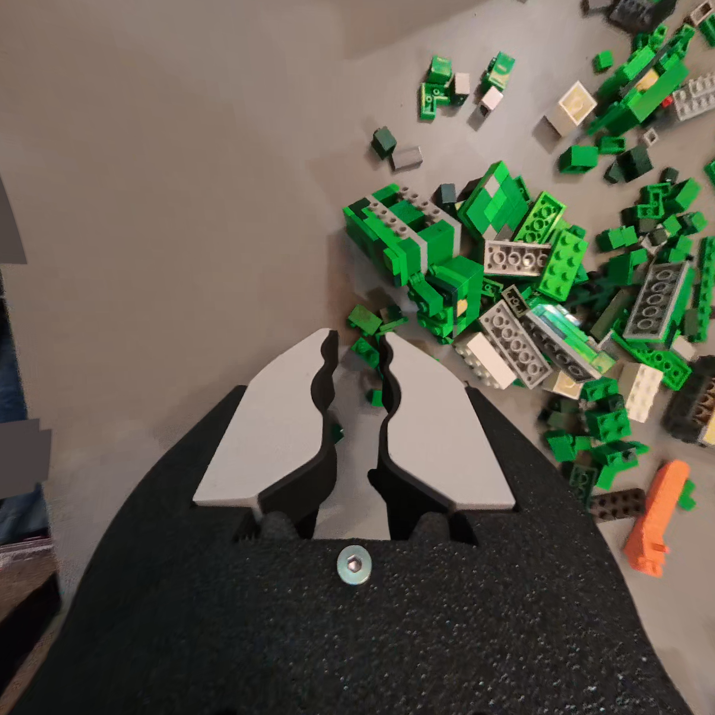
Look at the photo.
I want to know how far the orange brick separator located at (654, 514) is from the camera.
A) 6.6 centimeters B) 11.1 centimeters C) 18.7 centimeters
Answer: C)
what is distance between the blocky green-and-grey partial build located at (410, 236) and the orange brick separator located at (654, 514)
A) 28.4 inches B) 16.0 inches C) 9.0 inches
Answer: C)
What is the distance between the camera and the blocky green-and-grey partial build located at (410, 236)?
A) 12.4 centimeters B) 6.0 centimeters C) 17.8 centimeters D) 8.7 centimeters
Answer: A)
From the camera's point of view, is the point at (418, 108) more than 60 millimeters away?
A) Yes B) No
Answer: A)
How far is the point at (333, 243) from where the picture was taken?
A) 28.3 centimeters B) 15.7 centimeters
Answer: B)
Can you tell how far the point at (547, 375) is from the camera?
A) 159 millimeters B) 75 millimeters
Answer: A)
